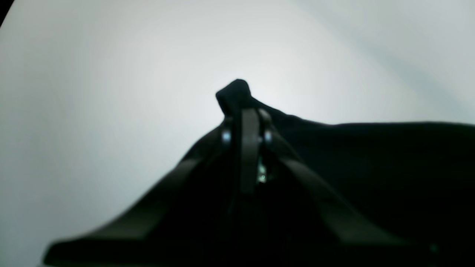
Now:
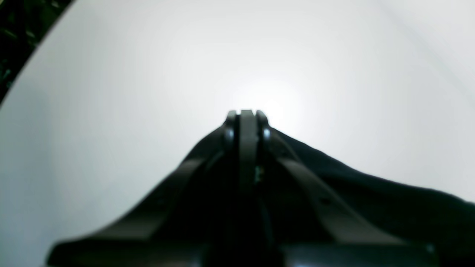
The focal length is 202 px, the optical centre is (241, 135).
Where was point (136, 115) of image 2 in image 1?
out of view
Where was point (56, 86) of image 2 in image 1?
out of view
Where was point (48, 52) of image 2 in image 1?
out of view
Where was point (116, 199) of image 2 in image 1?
out of view
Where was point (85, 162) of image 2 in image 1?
out of view
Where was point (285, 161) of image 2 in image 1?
on the gripper
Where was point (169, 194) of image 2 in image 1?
on the gripper
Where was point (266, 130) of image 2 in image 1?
on the gripper
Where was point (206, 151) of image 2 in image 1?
on the gripper
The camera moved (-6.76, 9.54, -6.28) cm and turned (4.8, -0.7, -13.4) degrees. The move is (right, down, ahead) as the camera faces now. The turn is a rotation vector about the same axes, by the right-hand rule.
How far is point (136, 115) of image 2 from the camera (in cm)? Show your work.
Match in image 1: out of view, so can't triangulate
Depth ≈ 19.1 cm
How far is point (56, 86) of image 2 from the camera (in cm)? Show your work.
Match in image 1: out of view, so can't triangulate
Depth ≈ 19.7 cm
